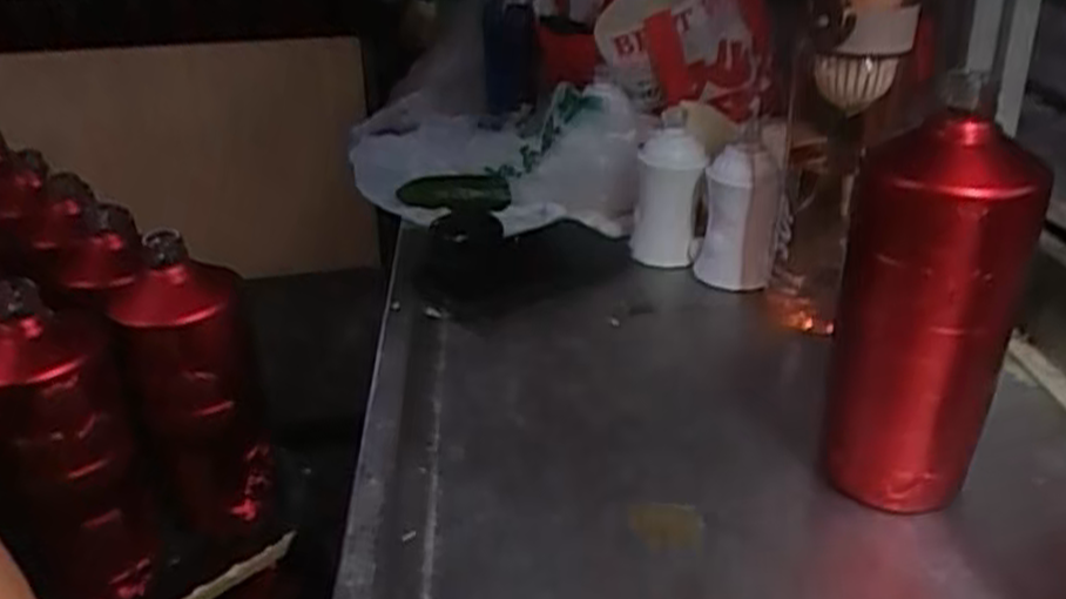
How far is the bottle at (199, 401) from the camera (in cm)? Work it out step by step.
Edge pixels: (154, 231), (225, 538)
Actual span: about 21.7 cm
Span in the image = sqrt((225 - 154)^2 + (538 - 231)^2) = 315 px
Focal length: about 940 px
Depth = focal length * actual span / span in the image = 940 * 21.7 / 315 = 64.8 cm
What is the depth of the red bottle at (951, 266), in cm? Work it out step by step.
Edge pixels: (984, 73), (862, 503)
Actual span: about 23.1 cm
Span in the image = sqrt((984 - 862)^2 + (503 - 73)^2) = 447 px
Depth = focal length * actual span / span in the image = 940 * 23.1 / 447 = 48.6 cm
